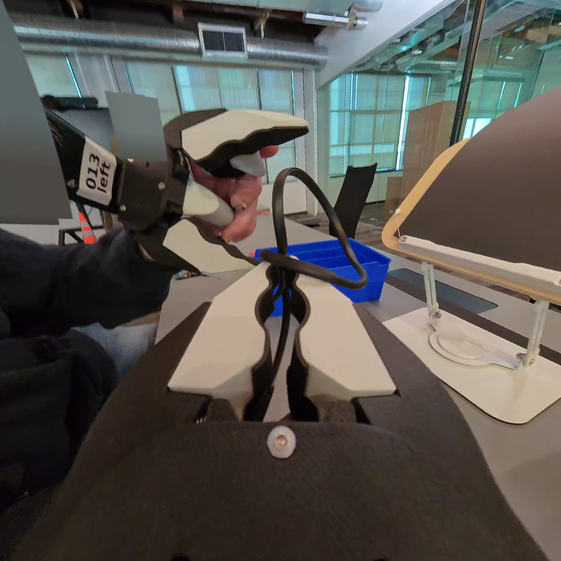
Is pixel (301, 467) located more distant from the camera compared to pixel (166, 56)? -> No.
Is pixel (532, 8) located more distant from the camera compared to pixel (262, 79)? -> No.
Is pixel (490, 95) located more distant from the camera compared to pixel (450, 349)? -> Yes.
